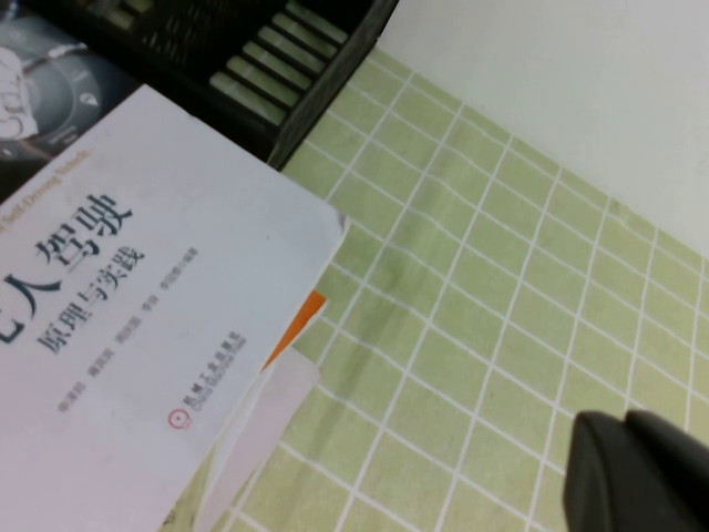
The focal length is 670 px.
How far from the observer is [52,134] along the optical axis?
255 millimetres

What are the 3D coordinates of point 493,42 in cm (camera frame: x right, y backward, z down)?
(11.3, -51.8, -17.8)

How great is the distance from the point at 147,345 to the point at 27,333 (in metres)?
0.037

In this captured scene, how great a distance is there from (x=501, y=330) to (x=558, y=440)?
0.076 meters

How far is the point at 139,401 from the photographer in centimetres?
21.6

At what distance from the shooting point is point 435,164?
0.505 m

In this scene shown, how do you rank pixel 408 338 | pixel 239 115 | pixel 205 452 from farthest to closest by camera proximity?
pixel 408 338, pixel 239 115, pixel 205 452

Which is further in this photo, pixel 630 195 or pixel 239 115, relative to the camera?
pixel 630 195

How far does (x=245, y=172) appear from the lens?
11.03 inches

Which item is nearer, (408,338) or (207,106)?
(207,106)

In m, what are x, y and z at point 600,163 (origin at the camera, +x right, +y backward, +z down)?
(0.208, -0.552, -0.091)

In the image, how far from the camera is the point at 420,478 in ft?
1.186

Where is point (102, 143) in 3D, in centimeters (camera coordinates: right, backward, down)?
(-9.4, -26.1, -5.1)

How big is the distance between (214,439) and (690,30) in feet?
1.405

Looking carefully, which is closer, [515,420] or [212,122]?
[212,122]

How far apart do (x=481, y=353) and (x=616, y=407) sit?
102mm

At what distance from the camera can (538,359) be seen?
44.1 cm

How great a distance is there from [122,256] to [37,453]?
0.239 feet

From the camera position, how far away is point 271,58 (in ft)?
1.648

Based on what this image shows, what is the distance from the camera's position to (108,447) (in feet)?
0.675

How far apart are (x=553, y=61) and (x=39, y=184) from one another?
401 millimetres

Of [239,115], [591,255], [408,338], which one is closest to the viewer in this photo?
[239,115]

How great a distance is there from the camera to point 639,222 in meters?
0.564
